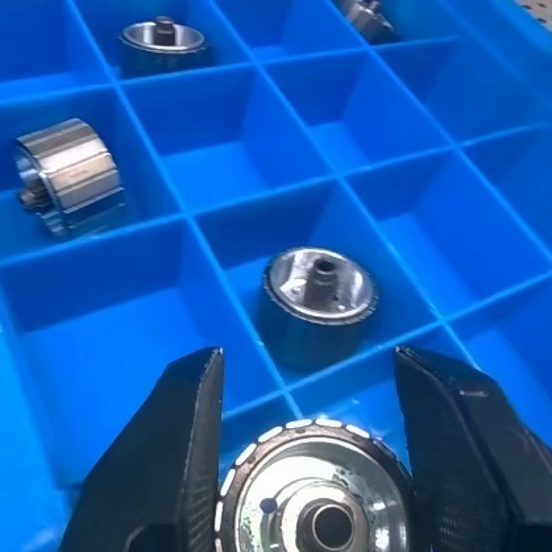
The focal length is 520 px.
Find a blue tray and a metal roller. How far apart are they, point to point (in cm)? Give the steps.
Blue tray: at (457, 157), depth ≈ 18.9 cm
Metal roller: at (69, 170), depth ≈ 15.5 cm
Difference across the image ≈ 13.1 cm
Depth difference = 18.9 - 15.5 = 3.4 cm
Straight-line distance = √(difference across the image² + depth difference²) = √(13.1² + 3.4²) = 13.5 cm
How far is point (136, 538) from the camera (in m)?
0.06
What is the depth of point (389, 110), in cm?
20.8
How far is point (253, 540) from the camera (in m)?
0.09
